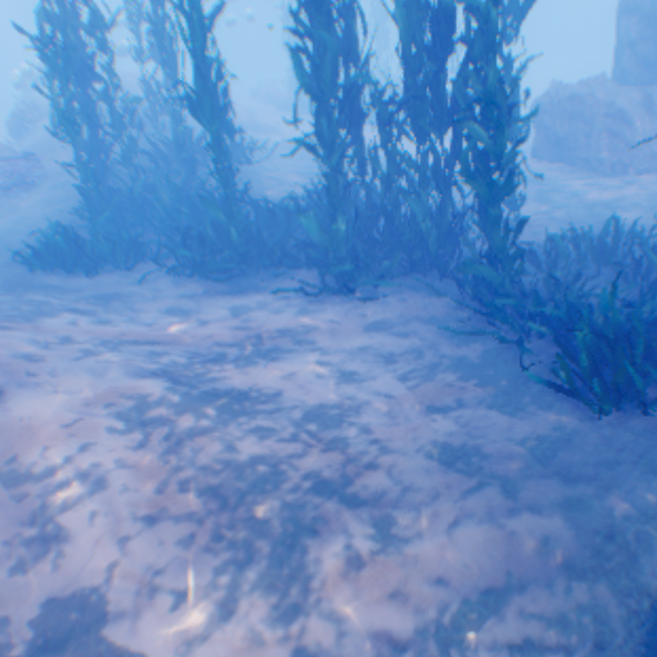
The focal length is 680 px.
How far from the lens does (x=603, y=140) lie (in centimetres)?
1727

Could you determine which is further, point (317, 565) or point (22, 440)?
point (22, 440)

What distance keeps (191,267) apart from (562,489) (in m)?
8.47

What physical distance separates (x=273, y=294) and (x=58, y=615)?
5650 millimetres

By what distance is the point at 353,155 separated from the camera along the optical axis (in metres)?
10.4

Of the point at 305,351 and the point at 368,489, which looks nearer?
the point at 368,489

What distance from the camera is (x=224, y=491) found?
6.02 m

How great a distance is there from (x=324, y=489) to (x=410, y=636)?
1.61 m

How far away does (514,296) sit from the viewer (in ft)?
28.8

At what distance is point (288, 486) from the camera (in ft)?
19.7

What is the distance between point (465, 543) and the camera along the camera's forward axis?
5342 millimetres

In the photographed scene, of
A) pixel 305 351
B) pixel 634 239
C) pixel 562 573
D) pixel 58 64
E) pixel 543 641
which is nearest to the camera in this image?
pixel 543 641

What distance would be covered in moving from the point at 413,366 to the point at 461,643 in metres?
3.83

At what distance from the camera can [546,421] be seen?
21.7 ft

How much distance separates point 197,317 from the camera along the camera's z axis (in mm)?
10023

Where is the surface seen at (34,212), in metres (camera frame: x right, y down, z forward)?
(-6.14, -2.30, 16.31)

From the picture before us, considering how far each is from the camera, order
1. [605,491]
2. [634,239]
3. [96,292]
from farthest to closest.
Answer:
[96,292], [634,239], [605,491]

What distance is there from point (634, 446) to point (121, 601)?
4746 mm

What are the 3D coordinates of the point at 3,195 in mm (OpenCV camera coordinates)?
(-7563, -2941, 18282)

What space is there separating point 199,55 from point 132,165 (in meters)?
4.48

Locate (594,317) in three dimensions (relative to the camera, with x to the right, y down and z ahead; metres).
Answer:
(3.31, -0.12, 8.10)

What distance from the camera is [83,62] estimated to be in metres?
14.2

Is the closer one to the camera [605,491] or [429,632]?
[429,632]
